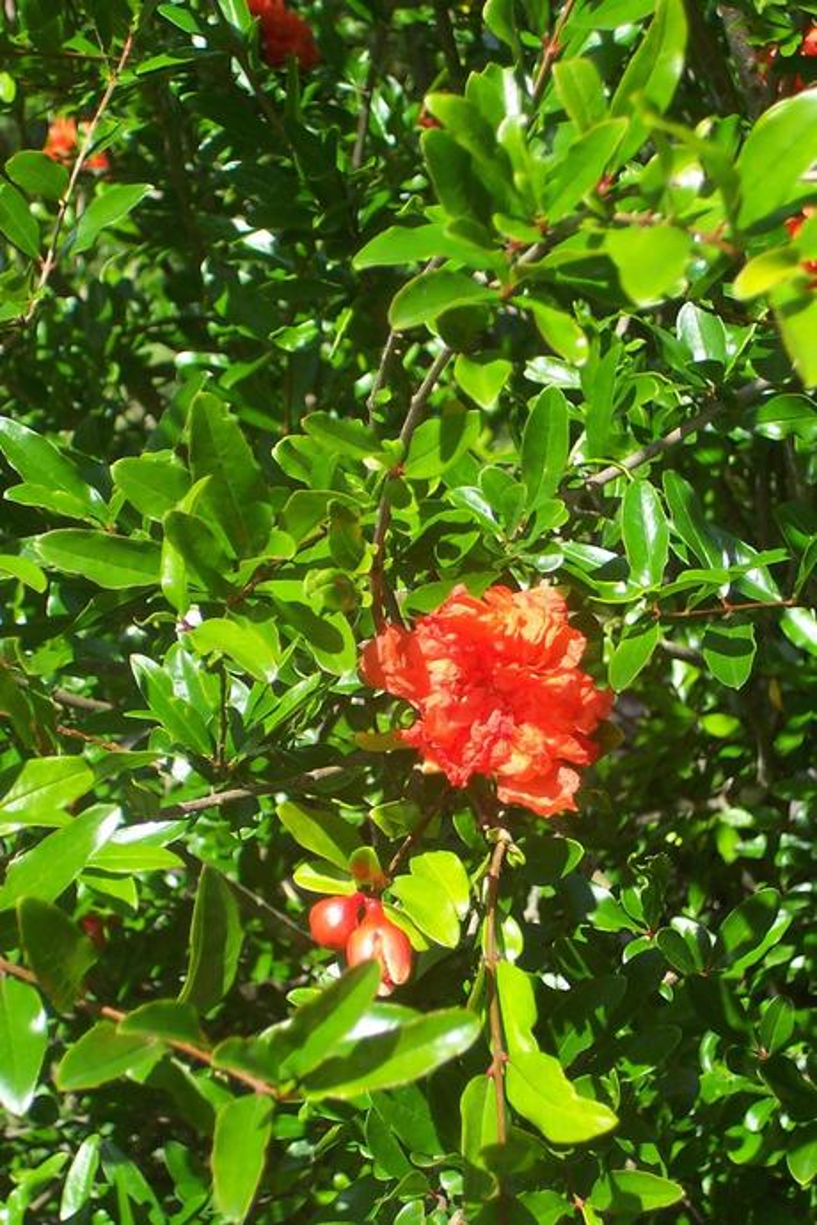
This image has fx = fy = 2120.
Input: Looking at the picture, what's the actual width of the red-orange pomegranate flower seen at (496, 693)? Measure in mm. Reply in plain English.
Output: A gripper closing on the red-orange pomegranate flower seen at (496, 693) needs an opening of about 63 mm.
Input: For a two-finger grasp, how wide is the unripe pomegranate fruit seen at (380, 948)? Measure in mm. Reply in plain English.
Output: The unripe pomegranate fruit seen at (380, 948) is roughly 16 mm across.
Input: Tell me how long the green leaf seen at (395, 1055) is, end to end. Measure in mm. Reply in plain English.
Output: A ruler laid along the green leaf seen at (395, 1055) would read about 39 mm.
